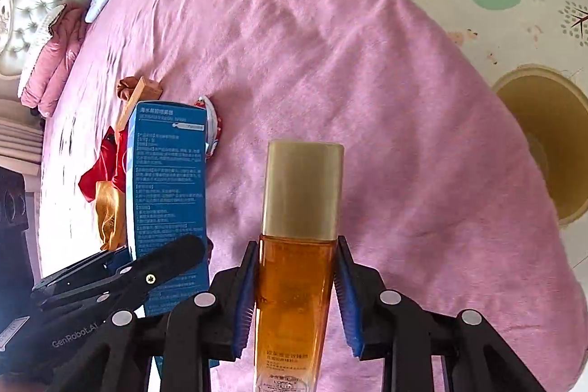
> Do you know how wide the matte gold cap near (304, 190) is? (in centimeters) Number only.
2.7
